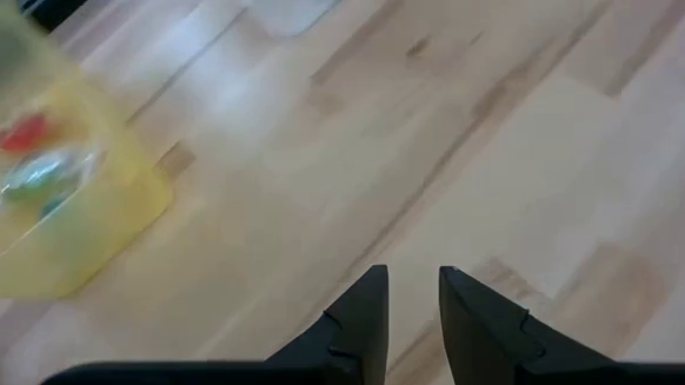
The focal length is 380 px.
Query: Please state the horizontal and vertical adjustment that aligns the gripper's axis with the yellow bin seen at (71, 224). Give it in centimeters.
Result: 18.3 cm left and 2.1 cm down
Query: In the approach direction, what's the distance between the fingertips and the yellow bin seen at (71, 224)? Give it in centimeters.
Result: roughly 10.0 cm
